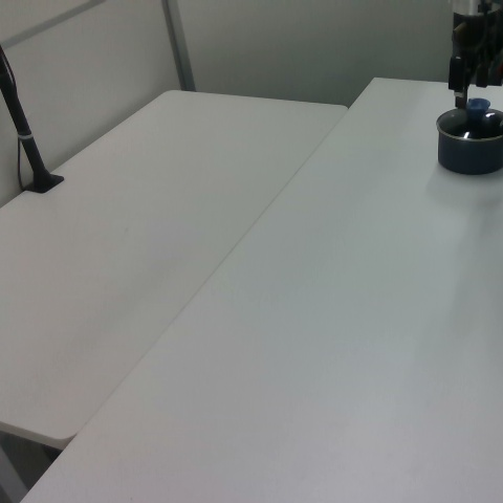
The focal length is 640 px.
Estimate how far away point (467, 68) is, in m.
1.157
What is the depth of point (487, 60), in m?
1.186
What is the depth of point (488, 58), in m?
1.187
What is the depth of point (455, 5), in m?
1.089
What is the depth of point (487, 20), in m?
1.091
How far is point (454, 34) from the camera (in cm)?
113.5
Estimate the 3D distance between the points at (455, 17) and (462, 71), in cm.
9.5
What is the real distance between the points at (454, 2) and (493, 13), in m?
0.075
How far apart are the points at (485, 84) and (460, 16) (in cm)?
16.7
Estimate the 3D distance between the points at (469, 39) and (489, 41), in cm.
3.7
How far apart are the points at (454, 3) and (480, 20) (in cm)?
5.3
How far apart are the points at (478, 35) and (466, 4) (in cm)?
5.8
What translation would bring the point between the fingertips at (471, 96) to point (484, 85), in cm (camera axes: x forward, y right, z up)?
2.0, 3.1, 2.7
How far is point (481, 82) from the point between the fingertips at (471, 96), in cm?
4.6
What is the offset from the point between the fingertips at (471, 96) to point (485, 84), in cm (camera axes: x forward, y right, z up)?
1.7, 3.2, 2.8
